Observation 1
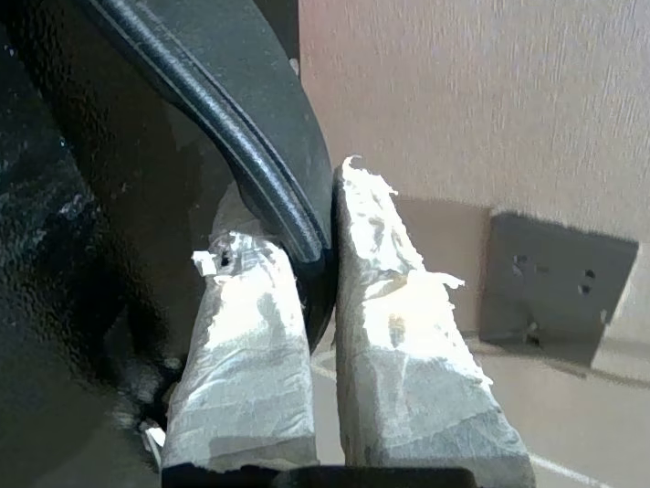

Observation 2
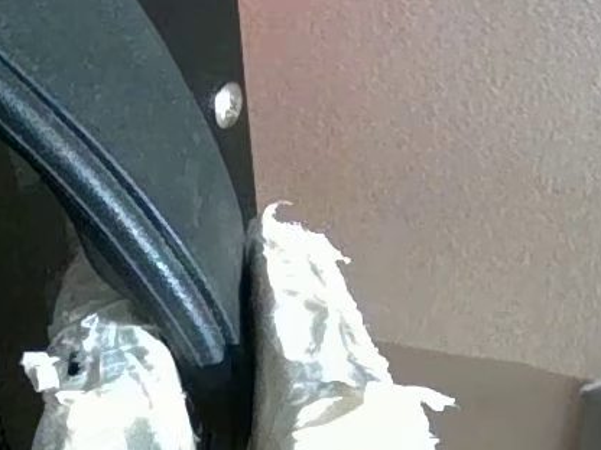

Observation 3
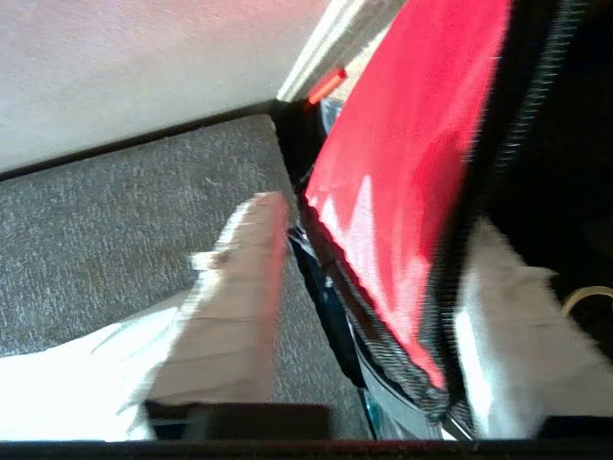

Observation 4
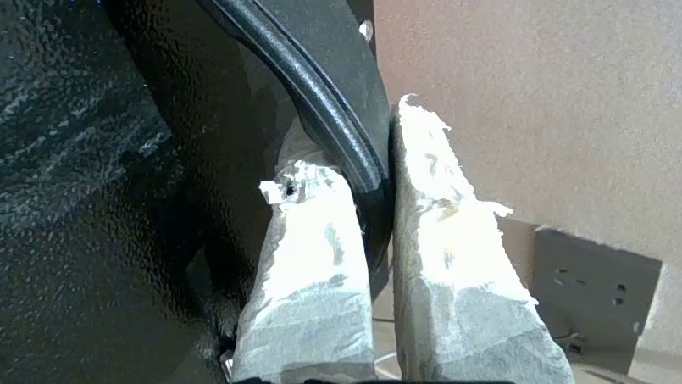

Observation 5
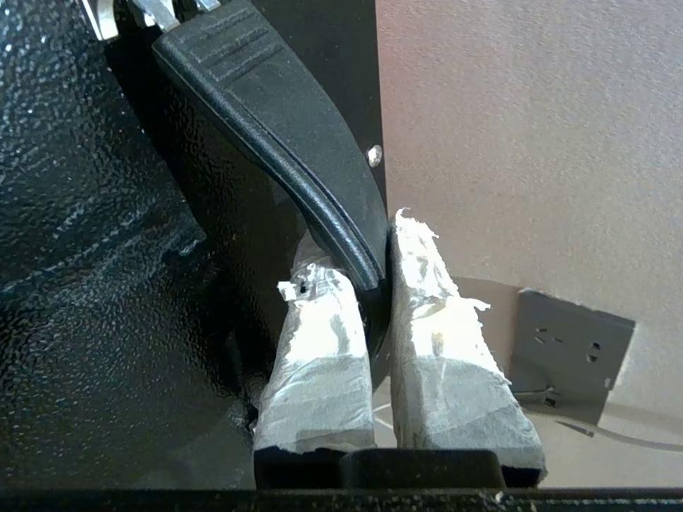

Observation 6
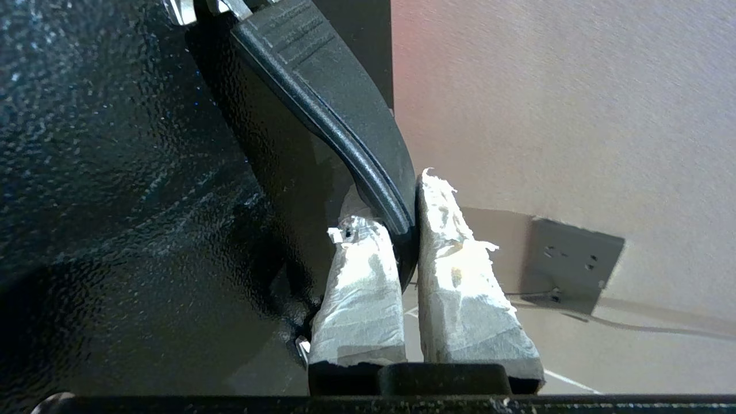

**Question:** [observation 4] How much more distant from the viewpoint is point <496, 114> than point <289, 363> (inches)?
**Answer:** 13.0

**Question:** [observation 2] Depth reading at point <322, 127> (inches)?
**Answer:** 16.5

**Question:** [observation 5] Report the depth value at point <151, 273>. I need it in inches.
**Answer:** 4.6

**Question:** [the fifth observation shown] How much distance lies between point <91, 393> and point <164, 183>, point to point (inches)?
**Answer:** 2.1

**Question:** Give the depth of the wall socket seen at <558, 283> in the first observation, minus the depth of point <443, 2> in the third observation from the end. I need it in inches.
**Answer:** 3.7

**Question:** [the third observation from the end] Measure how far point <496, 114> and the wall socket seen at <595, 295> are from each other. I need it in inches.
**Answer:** 7.4

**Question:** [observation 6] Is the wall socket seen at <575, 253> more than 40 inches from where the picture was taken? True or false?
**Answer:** false

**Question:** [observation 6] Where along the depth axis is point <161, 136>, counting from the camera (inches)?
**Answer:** 3.7

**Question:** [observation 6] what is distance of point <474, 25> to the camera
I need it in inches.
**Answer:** 12.1

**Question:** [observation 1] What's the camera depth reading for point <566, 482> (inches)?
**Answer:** 26.9

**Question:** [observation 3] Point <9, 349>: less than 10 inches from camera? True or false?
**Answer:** false

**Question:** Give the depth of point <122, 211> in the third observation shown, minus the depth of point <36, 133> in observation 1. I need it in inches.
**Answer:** 22.7

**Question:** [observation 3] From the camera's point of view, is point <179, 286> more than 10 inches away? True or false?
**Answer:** true

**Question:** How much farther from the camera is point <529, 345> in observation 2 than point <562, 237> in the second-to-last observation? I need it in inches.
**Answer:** 3.1

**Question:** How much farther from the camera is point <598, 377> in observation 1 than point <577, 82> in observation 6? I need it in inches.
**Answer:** 8.4

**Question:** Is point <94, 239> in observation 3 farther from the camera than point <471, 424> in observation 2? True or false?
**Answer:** true

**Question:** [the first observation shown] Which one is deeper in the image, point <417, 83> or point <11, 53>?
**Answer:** point <417, 83>

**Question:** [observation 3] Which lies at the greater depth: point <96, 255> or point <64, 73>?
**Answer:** point <96, 255>

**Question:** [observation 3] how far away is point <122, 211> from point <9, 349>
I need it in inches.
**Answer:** 10.9

